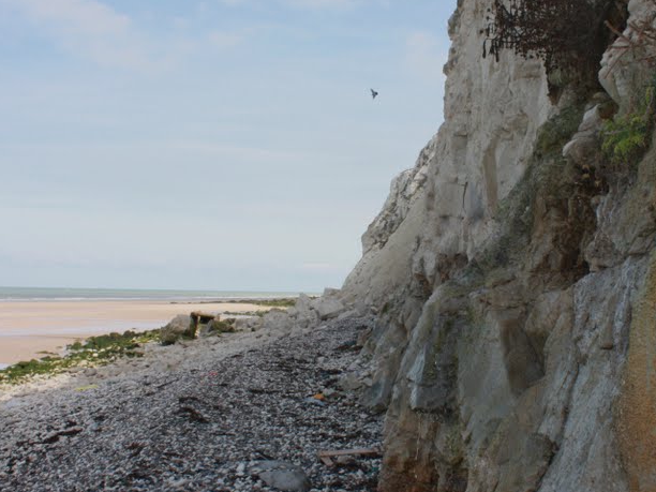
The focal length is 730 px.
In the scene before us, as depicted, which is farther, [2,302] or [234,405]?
[2,302]

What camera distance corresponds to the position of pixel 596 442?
13.5 ft

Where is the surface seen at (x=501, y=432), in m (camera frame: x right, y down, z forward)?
(1.31, 1.41, 5.44)

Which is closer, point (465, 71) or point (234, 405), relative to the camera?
point (234, 405)

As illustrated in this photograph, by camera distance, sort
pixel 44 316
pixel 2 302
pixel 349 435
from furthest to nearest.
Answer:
1. pixel 2 302
2. pixel 44 316
3. pixel 349 435

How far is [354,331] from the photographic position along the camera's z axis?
23.1m

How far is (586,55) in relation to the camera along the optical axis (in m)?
8.37

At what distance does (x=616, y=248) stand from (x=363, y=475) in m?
6.67

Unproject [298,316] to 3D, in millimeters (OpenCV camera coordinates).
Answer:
(-1119, 2782, 28956)

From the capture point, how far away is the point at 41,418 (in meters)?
13.8

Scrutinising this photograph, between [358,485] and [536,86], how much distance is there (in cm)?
737

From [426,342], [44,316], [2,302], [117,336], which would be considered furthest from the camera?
[2,302]

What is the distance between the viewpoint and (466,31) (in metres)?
18.8

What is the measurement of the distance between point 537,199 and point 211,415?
785cm

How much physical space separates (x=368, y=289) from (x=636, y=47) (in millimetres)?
23891

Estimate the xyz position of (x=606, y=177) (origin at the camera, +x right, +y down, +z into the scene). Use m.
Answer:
(2.35, -0.58, 6.02)

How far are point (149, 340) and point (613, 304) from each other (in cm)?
2629

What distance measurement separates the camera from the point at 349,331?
2320 centimetres

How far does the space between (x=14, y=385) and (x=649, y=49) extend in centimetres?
1861

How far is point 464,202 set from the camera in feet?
54.5

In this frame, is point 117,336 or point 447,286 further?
point 117,336

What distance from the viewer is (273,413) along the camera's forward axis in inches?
520

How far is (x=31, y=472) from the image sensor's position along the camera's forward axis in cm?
1104
